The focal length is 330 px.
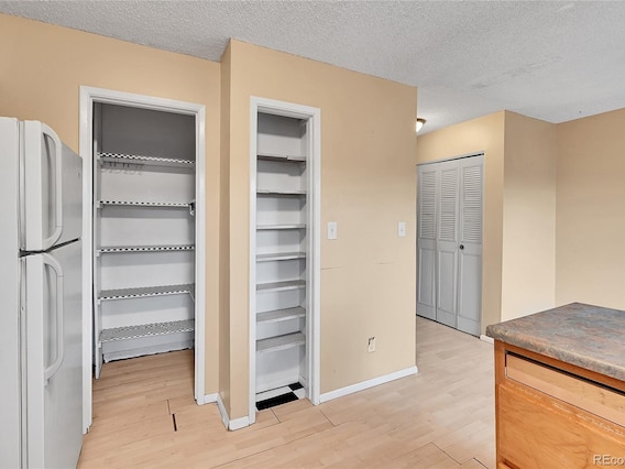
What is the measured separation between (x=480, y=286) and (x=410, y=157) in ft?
6.17

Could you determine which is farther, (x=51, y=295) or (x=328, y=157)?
(x=328, y=157)

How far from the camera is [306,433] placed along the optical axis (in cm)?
208

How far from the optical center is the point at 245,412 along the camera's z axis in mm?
2157

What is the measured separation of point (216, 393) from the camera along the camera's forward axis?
2.43 m

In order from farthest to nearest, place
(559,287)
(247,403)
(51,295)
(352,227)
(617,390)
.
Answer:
(559,287), (352,227), (247,403), (51,295), (617,390)

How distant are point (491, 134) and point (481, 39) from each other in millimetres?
1745

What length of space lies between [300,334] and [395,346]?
2.70 feet

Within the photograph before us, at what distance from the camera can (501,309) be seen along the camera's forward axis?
3472 mm

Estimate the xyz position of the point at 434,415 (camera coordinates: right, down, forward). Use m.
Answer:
(0.84, 1.26, 2.27)

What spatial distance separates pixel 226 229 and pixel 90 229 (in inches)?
32.5

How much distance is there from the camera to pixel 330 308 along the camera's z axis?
2.49m

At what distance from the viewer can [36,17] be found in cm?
187

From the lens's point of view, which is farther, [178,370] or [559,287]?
[559,287]

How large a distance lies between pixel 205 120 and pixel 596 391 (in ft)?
8.10

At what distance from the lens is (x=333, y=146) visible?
8.05 feet

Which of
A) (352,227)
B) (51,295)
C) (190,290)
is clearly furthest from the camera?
(190,290)

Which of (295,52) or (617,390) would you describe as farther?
(295,52)

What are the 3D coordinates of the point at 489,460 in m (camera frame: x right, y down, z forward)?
(1.00, 1.28, 1.85)

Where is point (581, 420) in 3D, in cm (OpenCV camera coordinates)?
(87, 60, 106)

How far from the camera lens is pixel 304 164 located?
264cm

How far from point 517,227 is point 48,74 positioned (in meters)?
4.24

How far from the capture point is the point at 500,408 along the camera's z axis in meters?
1.30
